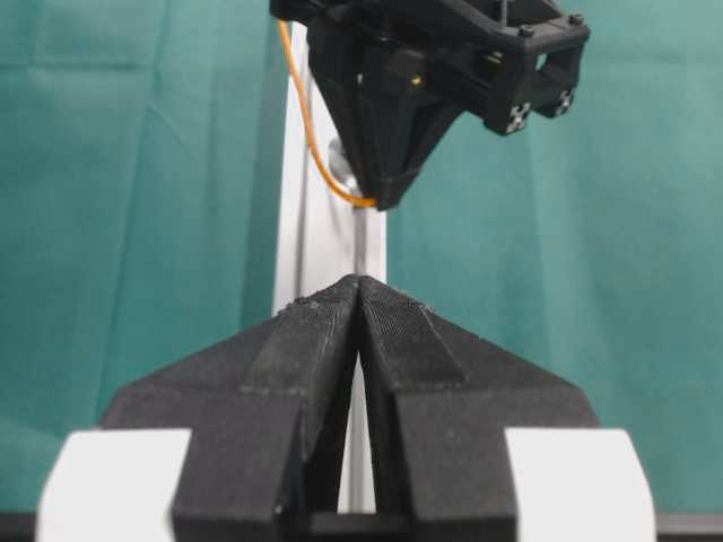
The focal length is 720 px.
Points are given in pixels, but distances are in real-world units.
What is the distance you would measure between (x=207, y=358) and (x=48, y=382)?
0.354m

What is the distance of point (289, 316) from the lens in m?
0.084

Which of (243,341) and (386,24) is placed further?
(386,24)

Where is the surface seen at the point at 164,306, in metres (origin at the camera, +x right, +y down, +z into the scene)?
(-0.103, 0.023, 0.404)

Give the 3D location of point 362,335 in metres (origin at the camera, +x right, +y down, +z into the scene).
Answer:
(0.002, 0.009, 0.094)

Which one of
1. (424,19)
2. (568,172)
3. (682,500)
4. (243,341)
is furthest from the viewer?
(568,172)

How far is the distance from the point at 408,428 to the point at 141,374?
35.7 cm

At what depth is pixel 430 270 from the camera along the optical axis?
0.413m

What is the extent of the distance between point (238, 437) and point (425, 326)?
32 millimetres

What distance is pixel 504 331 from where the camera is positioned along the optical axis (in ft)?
1.288

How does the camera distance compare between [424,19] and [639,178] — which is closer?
[424,19]

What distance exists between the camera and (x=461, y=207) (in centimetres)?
43.2

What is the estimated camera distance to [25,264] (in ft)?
1.365

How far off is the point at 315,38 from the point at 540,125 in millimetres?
237

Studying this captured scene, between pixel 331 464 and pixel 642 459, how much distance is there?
0.325m

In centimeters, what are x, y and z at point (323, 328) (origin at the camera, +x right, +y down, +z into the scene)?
(-0.3, 0.7, 7.8)

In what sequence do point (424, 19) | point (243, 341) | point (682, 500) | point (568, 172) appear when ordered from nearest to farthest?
point (243, 341), point (424, 19), point (682, 500), point (568, 172)

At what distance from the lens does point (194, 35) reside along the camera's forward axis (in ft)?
1.639

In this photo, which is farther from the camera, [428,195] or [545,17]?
[428,195]

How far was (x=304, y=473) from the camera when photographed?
63mm

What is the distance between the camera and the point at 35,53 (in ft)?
1.617

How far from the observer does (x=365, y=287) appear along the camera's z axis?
10.4 cm

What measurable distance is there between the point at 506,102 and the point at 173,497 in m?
0.200
